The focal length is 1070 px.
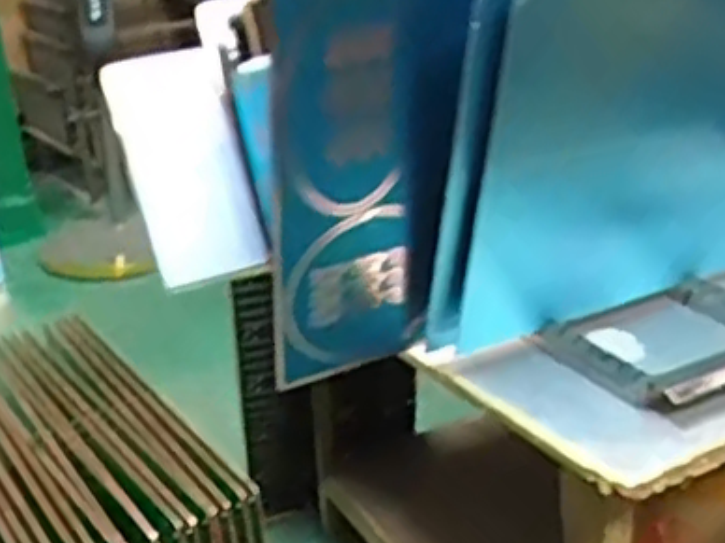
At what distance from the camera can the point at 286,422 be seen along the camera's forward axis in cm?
134.3

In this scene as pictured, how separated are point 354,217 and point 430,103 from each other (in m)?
0.105

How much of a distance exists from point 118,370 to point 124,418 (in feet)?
0.350

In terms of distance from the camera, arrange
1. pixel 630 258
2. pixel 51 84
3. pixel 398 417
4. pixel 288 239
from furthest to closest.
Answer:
pixel 51 84, pixel 398 417, pixel 630 258, pixel 288 239

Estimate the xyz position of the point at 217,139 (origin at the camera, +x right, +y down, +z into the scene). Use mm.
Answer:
(-146, -134, 1086)

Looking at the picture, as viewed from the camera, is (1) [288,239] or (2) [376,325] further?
(2) [376,325]

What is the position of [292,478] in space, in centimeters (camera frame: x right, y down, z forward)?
(-9.2, 27.2, 140.5)

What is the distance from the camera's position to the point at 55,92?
2532 mm

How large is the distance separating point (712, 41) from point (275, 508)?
0.834 m

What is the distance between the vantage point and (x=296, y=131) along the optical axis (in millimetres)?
759

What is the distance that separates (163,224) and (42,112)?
168.7 centimetres

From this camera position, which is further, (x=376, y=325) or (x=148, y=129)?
(x=148, y=129)

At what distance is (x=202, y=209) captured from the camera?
108.0 centimetres

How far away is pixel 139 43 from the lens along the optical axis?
2845mm

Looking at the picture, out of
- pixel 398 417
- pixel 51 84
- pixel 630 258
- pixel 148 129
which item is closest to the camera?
pixel 148 129

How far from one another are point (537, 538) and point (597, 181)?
16.06 inches

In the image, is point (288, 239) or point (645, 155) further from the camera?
point (645, 155)

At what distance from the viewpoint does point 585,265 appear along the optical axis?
1.245 meters

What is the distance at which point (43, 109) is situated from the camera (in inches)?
102.77

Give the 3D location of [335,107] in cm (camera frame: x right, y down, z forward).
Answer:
(-1.9, -11.5, 74.9)

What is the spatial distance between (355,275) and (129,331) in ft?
4.246

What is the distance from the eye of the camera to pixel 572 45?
3.514ft

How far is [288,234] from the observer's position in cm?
79.5
